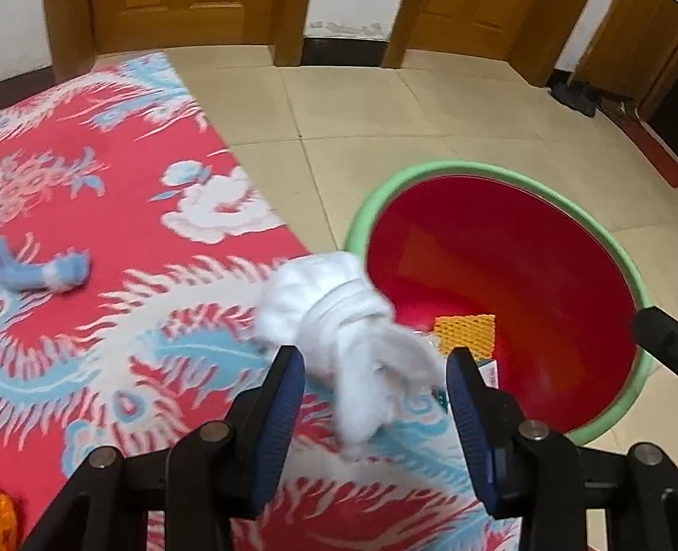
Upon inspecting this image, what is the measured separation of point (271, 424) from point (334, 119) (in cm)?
124.5

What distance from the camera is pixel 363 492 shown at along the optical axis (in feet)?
0.483

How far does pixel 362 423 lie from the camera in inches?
5.17

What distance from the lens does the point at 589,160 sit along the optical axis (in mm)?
1406

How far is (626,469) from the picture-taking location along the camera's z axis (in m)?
0.060

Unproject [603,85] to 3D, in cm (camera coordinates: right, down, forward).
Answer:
(154.6, -112.3, 175.2)

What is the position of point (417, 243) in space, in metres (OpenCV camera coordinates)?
(0.074, -0.030, 0.364)

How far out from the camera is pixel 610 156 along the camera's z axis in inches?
58.53

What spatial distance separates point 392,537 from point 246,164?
102.8 centimetres

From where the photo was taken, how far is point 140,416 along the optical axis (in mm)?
150

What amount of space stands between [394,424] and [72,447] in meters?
0.148

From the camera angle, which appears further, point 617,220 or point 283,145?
point 617,220

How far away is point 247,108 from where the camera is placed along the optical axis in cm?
118.3

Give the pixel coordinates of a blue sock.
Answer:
(39,272)

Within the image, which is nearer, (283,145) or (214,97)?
(283,145)

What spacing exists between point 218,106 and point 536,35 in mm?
1620

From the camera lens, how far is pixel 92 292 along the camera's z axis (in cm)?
17.8

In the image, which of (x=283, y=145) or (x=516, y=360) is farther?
(x=283, y=145)
